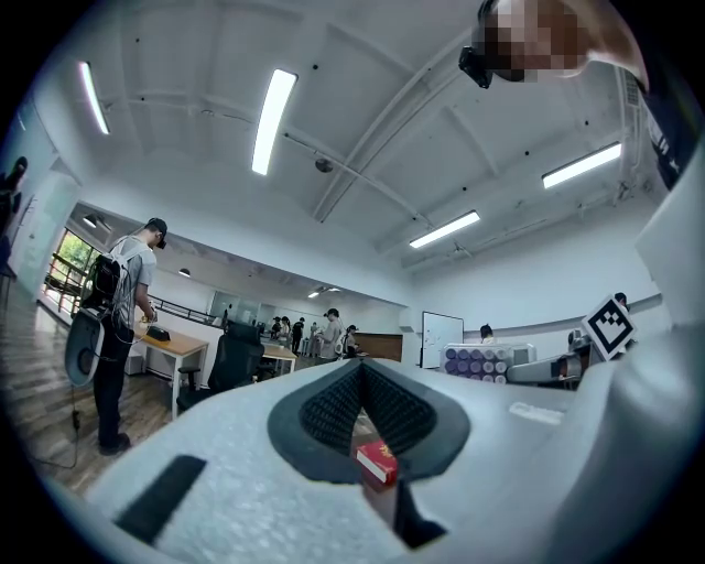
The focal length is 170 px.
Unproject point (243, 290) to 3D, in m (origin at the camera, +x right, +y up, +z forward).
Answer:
(-3.414, -0.298, 4.547)

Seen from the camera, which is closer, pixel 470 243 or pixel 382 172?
pixel 382 172

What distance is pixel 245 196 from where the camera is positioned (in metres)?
2.545

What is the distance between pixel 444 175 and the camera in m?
2.010

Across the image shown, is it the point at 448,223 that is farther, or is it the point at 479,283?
the point at 479,283

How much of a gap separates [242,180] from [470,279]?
4.965 metres

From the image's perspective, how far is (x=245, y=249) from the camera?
242.7 cm

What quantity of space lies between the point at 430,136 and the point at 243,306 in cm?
594.7

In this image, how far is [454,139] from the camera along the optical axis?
149.2 cm

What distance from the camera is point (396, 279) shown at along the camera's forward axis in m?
4.092

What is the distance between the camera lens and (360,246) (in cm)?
373.2

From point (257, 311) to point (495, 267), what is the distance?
20.525ft

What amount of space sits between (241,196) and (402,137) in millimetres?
2810

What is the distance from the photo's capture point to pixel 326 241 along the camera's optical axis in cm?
327.9

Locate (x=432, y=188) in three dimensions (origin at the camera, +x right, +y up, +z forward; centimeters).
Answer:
(120.9, 143.9, 227.1)

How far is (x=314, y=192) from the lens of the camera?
276.7cm

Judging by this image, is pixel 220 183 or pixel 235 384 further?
pixel 220 183

